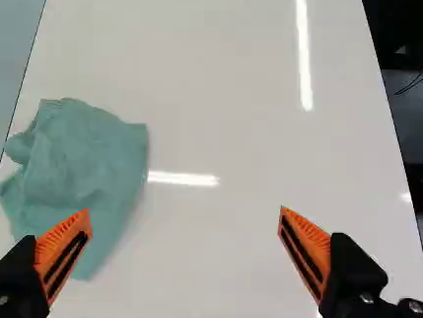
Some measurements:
### How far from the camera would you say pixel (x=407, y=307) is? (in m) Tell me briefly.
Somewhere near 0.110 m.

### At what distance from the camera does the towel at (x=76, y=177) appear? (in m) Answer in a sentence.
Its depth is about 0.269 m.

### Taking depth into account, what's the distance between pixel (x=110, y=42) and the towel at (x=76, y=177)? (in m) Tell me briefly.
Somewhere around 0.257 m.

### Is the camera more than 3 m away from pixel (x=418, y=146)?
No

### depth of pixel (x=83, y=4)
(in m) Answer in a sentence.
It's 0.413 m away.

### Depth comparison between pixel (x=369, y=278) and pixel (x=110, y=42): which is farther? Answer in a sentence.
That's pixel (x=110, y=42).

### What distance separates pixel (x=144, y=64) from the camera? (in m) Tell me briefly.
Depth: 0.386 m.

### How far into the scene is pixel (x=238, y=29), counting from the camera? (in m) Answer in a sentence.
That's 0.429 m.

